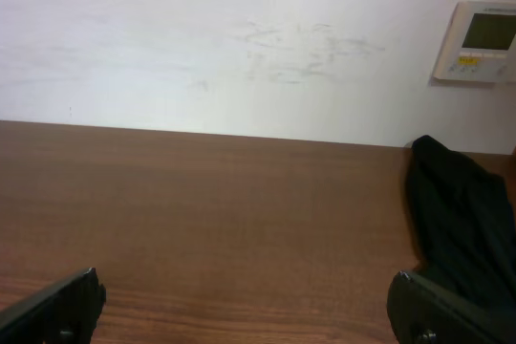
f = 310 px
Tell me the distance between the camera and the dark fabric at (488, 263). Roughly is fine. -> 13 in
In the left-right direction, how far is the dark fabric at (488, 263) from the fingers? Roughly is fine. -> Right by 10 in
